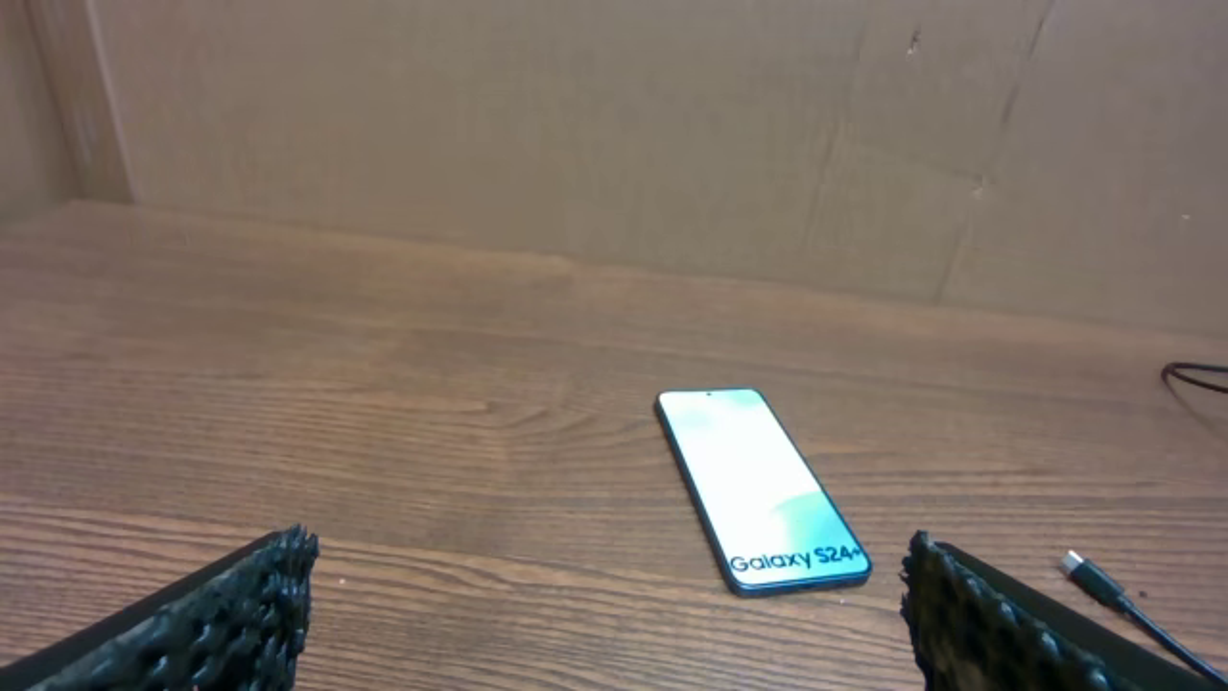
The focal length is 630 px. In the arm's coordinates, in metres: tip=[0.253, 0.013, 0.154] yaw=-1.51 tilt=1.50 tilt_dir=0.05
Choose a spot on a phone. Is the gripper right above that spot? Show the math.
Phone: pixel (781, 538)
Spot straight below the gripper: below the picture
Gap right in the picture ≈ 0.105 m
Gap up in the picture ≈ 0.160 m
Picture right, in the arm's axes = (cos(yaw), sin(yaw)) = (cos(-1.51), sin(-1.51)) = (0.061, -0.998)
Picture up, in the arm's axes = (-sin(yaw), cos(yaw)) = (0.998, 0.061)
Move = gap right × picture right + gap up × picture up = 0.105 × (0.061, -0.998) + 0.160 × (0.998, 0.061) = (0.166, -0.095) m
New position = tip + move = (0.253, 0.013) + (0.166, -0.095) = (0.419, -0.082) m
Distance to move = √(0.166² + (-0.095)²) = 0.191 m
Lined up (within 0.02 m)? 0.191 ≥ 0.02, so no
